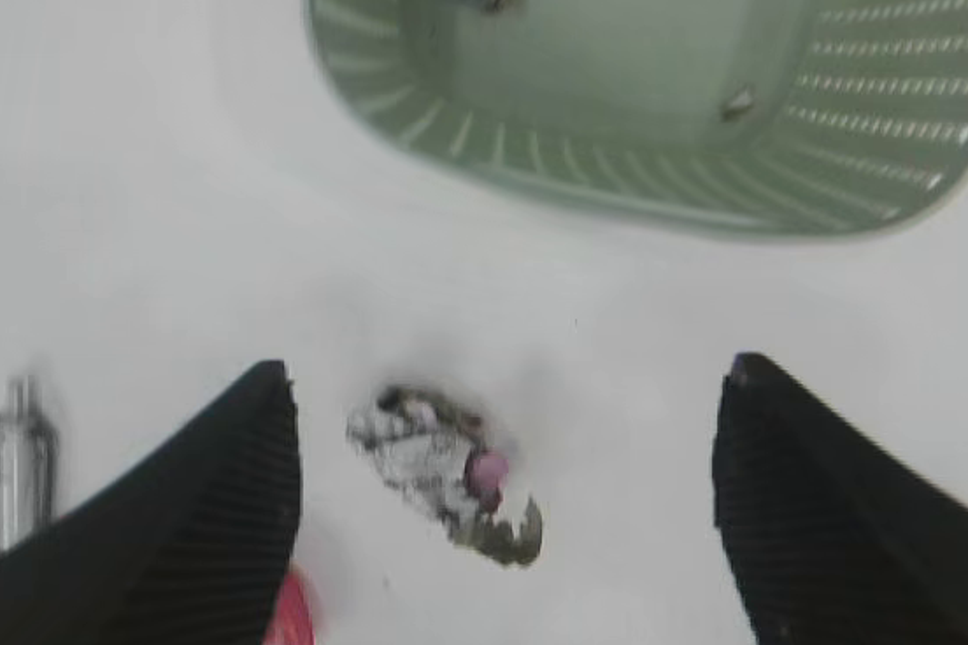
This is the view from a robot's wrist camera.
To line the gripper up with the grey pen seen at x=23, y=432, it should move one hundred forty-one millimetres to the left and ninety-seven millimetres down.
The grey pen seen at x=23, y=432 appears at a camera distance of two hundred fifty-nine millimetres.
